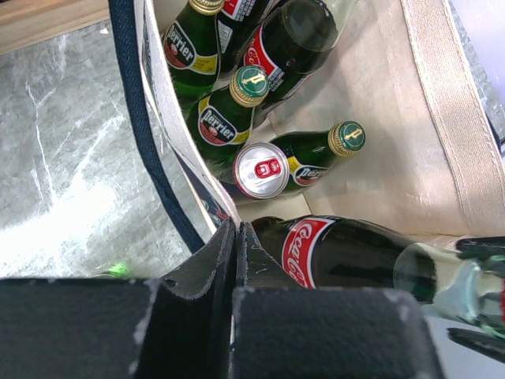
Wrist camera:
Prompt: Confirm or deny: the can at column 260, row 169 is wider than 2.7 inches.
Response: Nope

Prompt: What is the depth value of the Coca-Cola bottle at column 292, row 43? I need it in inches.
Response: 9.0 inches from the camera.

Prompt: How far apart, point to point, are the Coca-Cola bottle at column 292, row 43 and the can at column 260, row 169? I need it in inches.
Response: About 4.1 inches.

